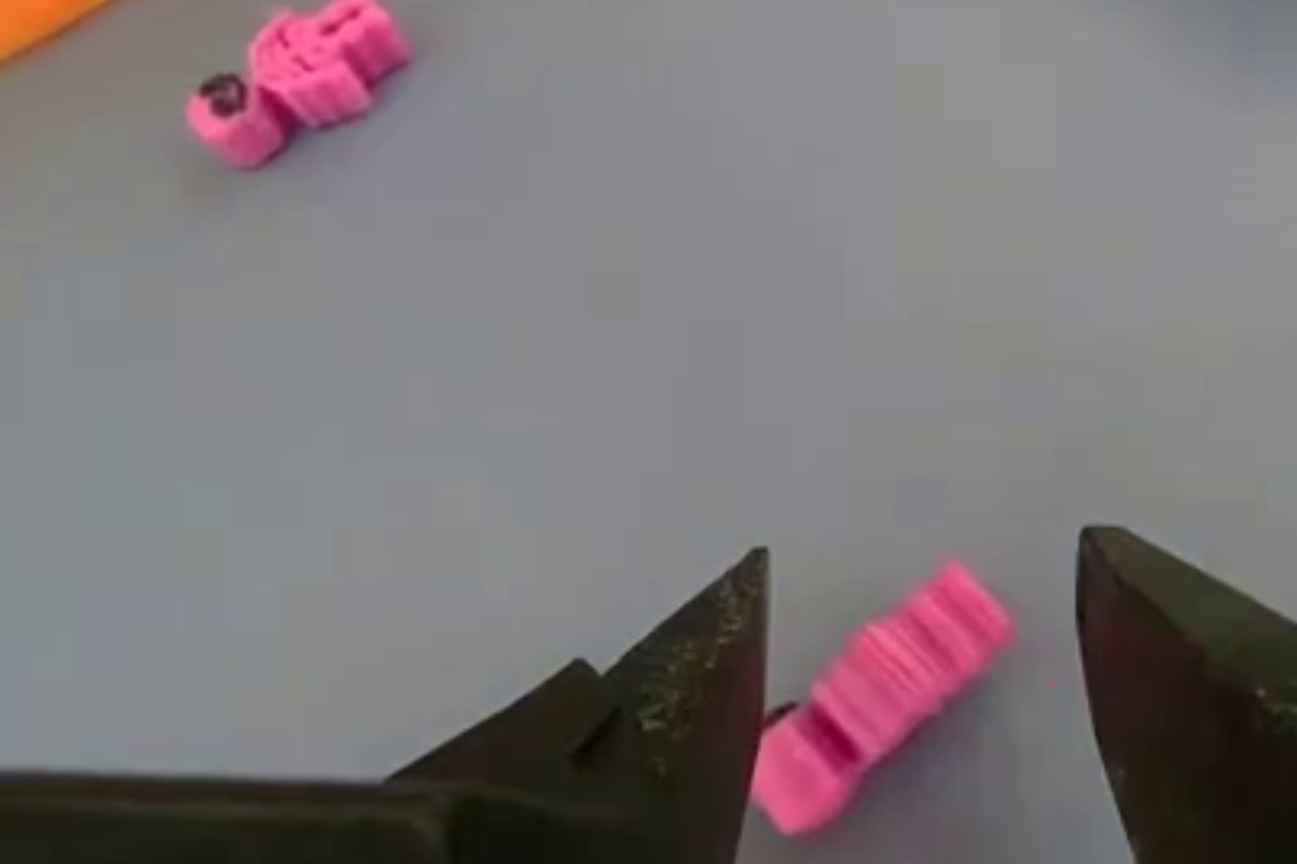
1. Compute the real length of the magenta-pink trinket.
Around 3.5 cm
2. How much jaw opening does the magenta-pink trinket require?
Around 1.2 cm
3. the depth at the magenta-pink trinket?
Around 11.3 cm
